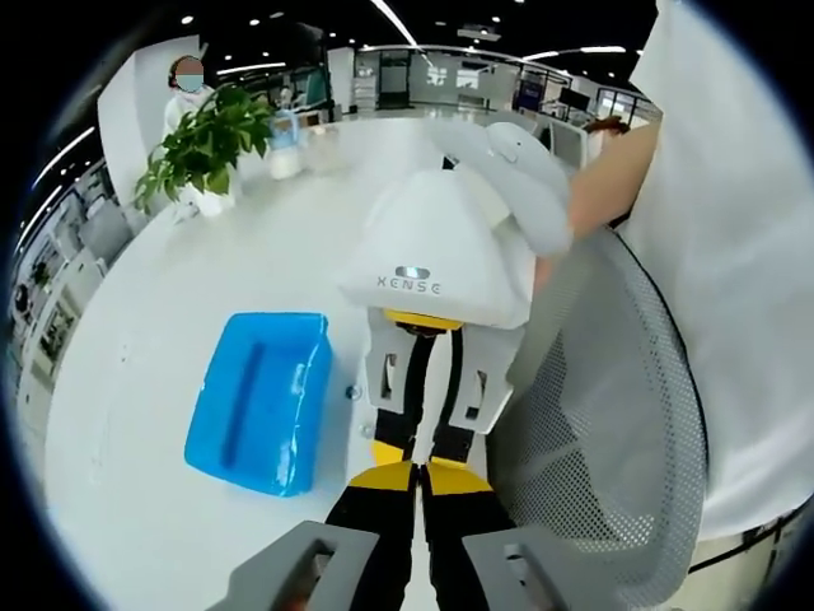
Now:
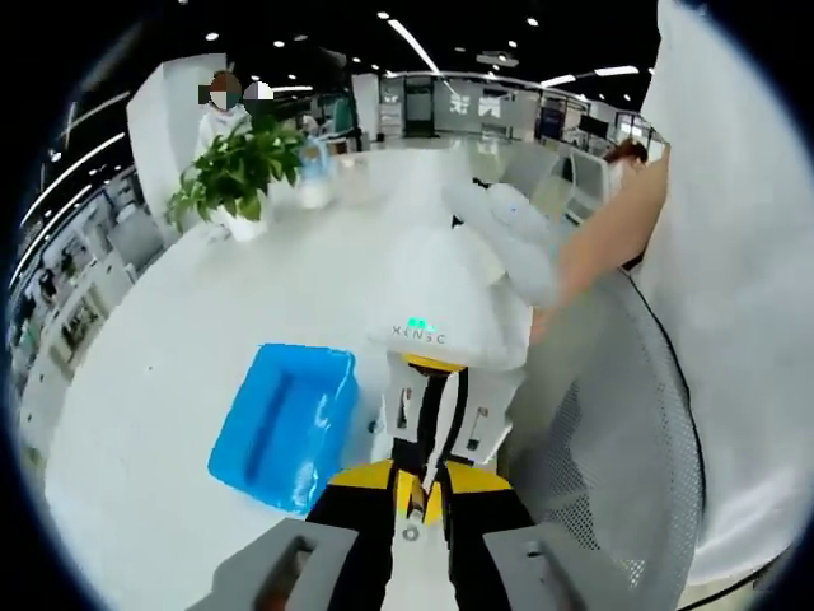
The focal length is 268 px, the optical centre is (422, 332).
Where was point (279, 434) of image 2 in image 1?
[253, 410]
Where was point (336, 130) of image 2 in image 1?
[308, 103]
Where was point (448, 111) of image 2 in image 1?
[424, 83]
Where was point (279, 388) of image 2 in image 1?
[251, 361]
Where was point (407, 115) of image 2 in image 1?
[382, 87]
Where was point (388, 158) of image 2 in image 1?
[361, 126]
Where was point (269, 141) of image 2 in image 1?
[238, 113]
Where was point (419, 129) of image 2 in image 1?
[393, 101]
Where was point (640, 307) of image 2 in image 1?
[629, 262]
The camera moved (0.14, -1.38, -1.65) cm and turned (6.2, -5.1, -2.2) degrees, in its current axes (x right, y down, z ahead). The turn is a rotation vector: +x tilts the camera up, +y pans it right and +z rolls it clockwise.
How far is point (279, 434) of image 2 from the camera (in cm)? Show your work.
Match in image 1: (253, 410)
Lens distortion: too large to triangulate
Depth: about 25.4 cm
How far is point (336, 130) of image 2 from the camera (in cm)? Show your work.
Match in image 1: (308, 103)
Lens distortion: too large to triangulate
Depth: about 142.7 cm
